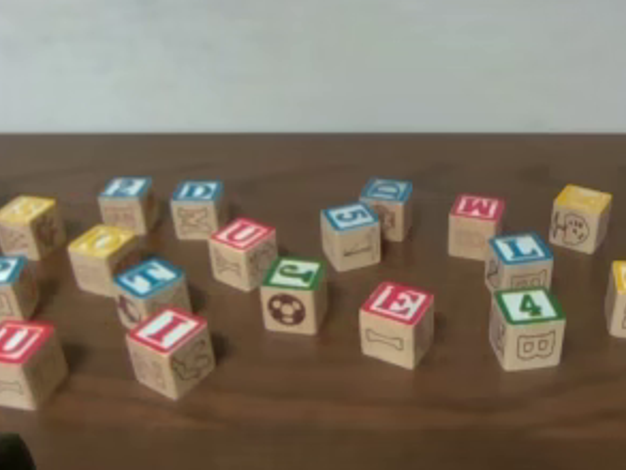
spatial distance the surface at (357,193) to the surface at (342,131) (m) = 0.122
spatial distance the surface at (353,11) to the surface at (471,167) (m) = 0.163
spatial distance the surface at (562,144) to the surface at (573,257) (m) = 0.182
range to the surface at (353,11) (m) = 0.573
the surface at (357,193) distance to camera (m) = 0.525
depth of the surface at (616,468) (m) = 0.291
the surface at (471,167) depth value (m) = 0.550
